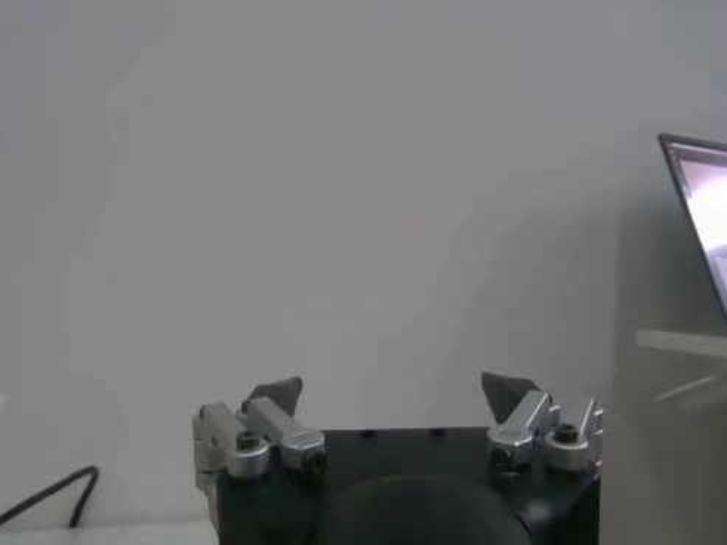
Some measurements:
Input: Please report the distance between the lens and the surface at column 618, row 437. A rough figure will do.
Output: The distance from the camera to the surface at column 618, row 437 comes out to 638 mm.
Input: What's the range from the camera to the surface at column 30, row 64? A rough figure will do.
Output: As far as I can tell, the surface at column 30, row 64 is 500 mm from the camera.
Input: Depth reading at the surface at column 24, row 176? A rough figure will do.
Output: The surface at column 24, row 176 has a depth from the camera of 500 mm.
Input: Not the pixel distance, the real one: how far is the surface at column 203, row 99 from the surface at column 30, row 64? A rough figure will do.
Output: The surface at column 203, row 99 and the surface at column 30, row 64 are 166 mm apart.
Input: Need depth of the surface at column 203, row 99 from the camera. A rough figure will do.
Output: The range from the camera to the surface at column 203, row 99 is 532 mm.
